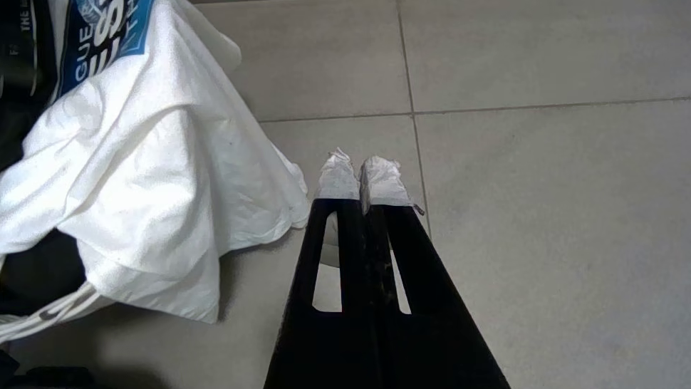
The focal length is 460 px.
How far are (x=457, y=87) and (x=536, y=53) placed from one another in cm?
14.6

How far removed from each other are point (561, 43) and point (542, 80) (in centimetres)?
8.0

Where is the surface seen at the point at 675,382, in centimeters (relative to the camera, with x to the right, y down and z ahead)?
(43.5, 24.8, 63.5)

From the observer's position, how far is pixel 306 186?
686 millimetres

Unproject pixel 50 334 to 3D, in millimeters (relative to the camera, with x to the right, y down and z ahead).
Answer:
(-402, 191, 606)

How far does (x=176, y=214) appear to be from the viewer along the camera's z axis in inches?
12.49

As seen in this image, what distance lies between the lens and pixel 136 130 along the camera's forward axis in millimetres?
291

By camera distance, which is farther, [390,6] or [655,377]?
[390,6]

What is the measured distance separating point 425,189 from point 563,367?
29.9 centimetres

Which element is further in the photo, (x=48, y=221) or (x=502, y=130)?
(x=502, y=130)

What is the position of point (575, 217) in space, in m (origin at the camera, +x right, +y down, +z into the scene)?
(0.332, 0.033, 0.685)

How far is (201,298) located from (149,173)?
18.2 centimetres

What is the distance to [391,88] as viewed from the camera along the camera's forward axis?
0.744m

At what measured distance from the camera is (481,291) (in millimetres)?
652

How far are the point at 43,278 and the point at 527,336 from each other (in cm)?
57.6

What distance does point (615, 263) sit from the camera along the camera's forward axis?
67.1 cm

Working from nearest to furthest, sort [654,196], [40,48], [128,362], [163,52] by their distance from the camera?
1. [163,52]
2. [40,48]
3. [128,362]
4. [654,196]

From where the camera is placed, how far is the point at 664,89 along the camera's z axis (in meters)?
0.752

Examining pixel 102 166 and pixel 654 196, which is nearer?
pixel 102 166

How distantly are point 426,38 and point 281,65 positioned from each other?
0.797 ft

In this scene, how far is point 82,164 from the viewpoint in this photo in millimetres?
312

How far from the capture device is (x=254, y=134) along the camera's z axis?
0.407 meters

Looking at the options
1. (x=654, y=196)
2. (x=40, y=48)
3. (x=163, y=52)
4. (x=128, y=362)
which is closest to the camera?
(x=163, y=52)
